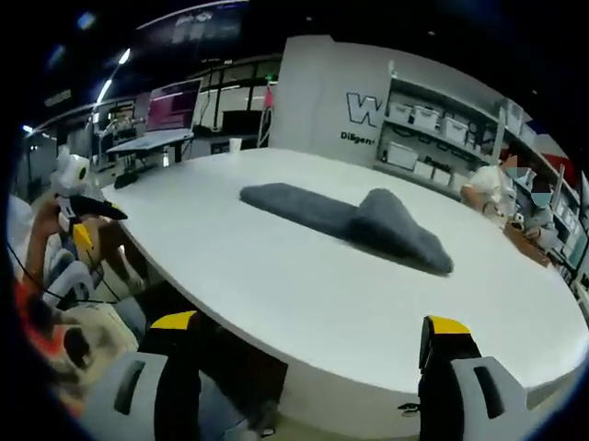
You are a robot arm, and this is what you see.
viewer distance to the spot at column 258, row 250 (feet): 0.9
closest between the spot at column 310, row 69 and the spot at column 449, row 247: spot at column 449, row 247
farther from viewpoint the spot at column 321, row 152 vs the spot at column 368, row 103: spot at column 321, row 152
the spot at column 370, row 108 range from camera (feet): 7.6
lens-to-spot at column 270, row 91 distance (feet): 8.0
